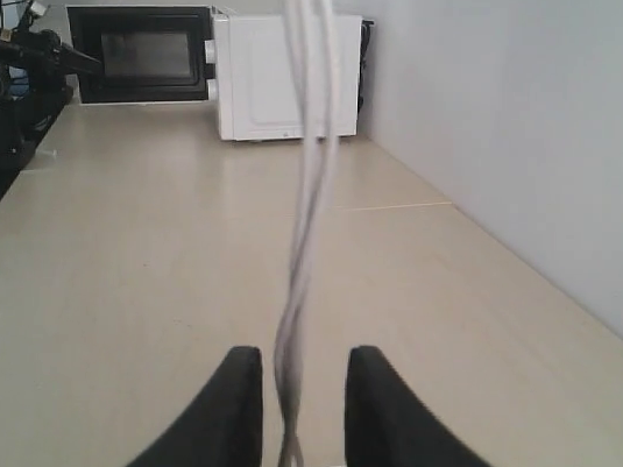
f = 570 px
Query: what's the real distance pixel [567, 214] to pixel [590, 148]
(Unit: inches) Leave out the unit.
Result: 3.3
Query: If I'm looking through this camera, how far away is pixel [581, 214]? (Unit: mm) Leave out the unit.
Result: 655
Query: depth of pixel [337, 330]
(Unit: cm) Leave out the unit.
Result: 60.4
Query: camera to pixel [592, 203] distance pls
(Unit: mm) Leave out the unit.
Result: 636
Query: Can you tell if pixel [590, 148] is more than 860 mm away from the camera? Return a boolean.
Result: False
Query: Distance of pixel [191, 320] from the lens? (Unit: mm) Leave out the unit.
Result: 609
